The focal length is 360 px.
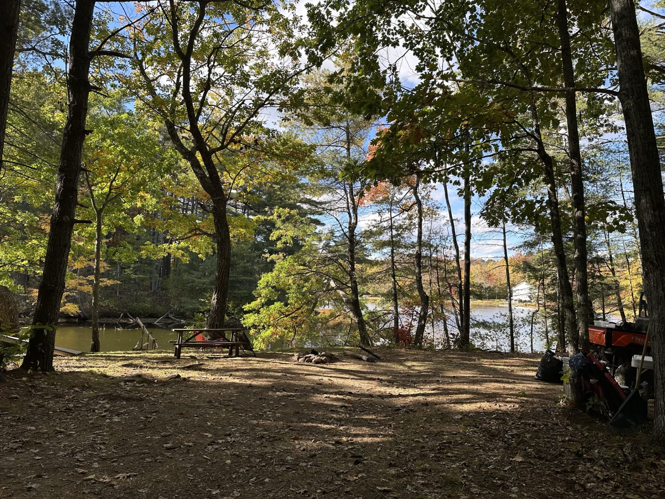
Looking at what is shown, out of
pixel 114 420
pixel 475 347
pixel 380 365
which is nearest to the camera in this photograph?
pixel 114 420

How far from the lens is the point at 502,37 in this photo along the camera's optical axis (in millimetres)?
4828

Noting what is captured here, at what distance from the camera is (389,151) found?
4.41m

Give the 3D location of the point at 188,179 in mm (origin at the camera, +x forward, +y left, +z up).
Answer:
(12953, 5189, 2510)

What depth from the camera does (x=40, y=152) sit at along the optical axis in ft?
35.8

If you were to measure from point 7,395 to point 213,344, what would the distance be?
3.78 meters

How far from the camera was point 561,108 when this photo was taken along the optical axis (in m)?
9.46

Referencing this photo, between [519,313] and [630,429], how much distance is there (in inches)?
1082

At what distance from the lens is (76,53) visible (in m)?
5.51

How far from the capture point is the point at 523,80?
5.63m

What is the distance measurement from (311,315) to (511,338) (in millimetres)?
8277

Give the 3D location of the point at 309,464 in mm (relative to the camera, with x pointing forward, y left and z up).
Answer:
(3176, 206, -1895)

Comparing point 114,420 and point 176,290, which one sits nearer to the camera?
point 114,420

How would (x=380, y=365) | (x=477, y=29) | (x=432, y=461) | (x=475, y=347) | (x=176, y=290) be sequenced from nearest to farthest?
(x=432, y=461) → (x=477, y=29) → (x=380, y=365) → (x=475, y=347) → (x=176, y=290)

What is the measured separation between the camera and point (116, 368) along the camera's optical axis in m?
6.48

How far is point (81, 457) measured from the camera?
3.05 m

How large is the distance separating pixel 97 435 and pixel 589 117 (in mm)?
8586

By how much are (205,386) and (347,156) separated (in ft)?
30.2

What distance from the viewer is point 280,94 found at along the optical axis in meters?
9.12

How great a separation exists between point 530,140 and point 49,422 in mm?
9008

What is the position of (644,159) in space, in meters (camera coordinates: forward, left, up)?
(3.39, -2.94, 0.84)

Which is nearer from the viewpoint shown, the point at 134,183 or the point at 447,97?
the point at 447,97

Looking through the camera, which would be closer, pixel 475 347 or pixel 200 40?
pixel 200 40
